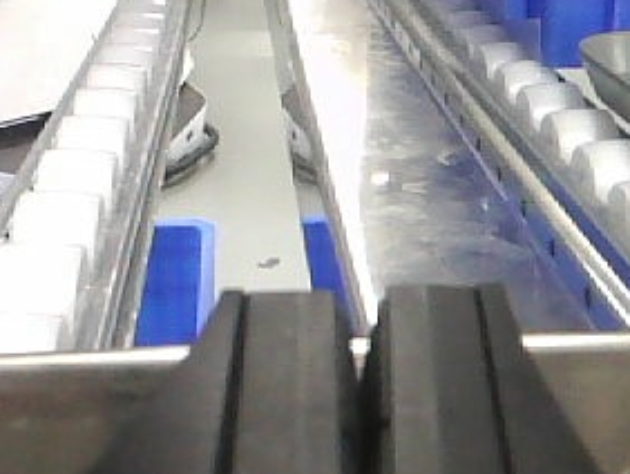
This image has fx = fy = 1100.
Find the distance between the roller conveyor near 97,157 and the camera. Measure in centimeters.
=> 34.4cm
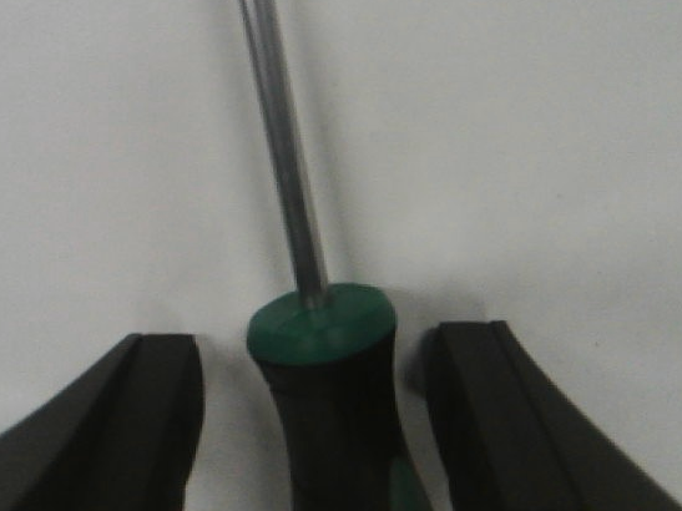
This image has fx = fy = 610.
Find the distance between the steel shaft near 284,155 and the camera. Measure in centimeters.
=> 10.1cm
